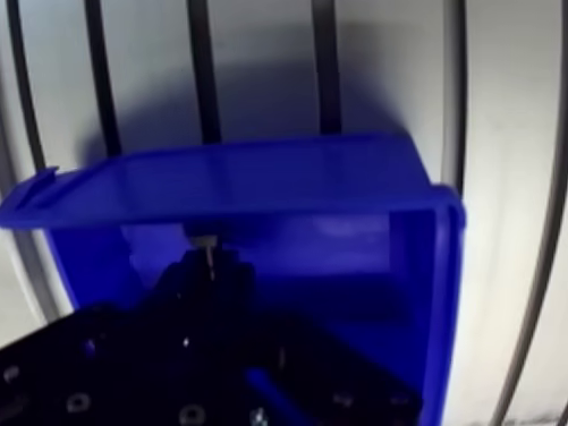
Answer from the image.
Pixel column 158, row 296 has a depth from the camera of 0.138 m.
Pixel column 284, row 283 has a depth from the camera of 0.202 m.
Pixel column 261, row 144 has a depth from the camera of 0.167 m.
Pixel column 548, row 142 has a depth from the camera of 0.154 m.
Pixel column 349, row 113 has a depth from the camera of 0.167 m.
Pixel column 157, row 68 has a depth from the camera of 0.171 m.
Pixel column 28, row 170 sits 0.204 m from the camera.
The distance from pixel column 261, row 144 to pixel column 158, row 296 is 0.069 m.
